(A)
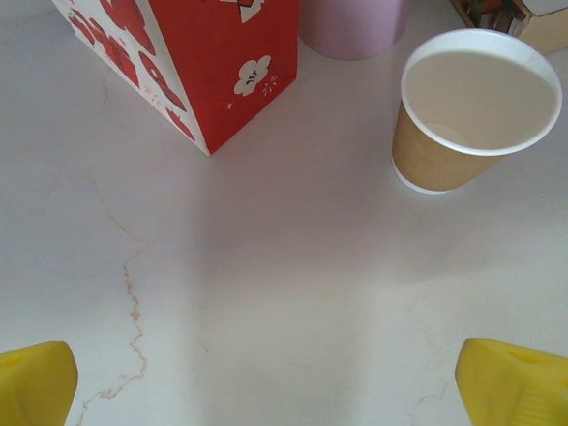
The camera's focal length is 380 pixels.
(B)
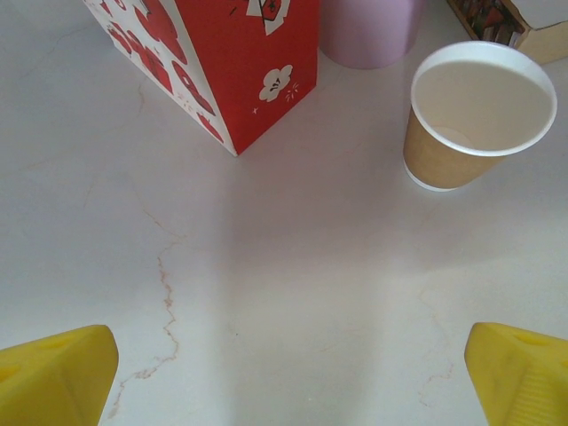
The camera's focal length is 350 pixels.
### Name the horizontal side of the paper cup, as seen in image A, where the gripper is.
left

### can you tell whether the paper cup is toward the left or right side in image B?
right

